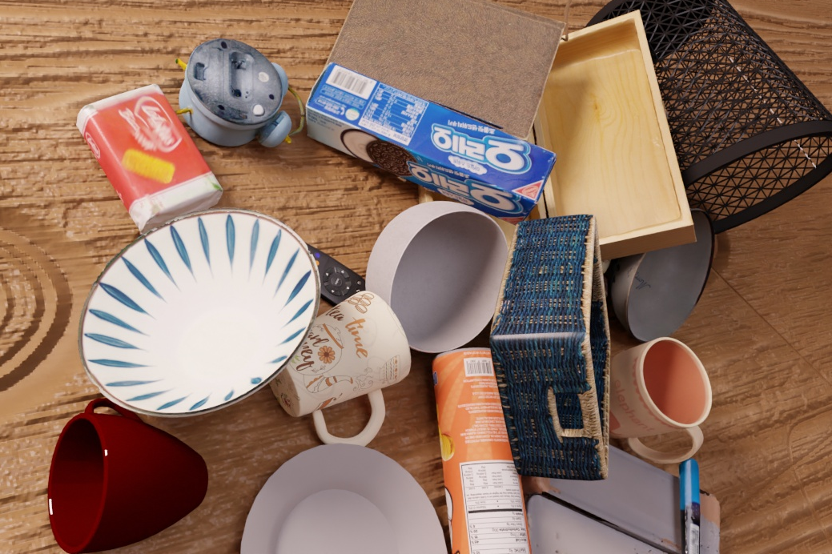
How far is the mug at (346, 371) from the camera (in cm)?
59.7
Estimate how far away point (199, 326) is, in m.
0.509
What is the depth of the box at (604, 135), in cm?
74.9
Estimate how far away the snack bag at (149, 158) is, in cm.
61.3
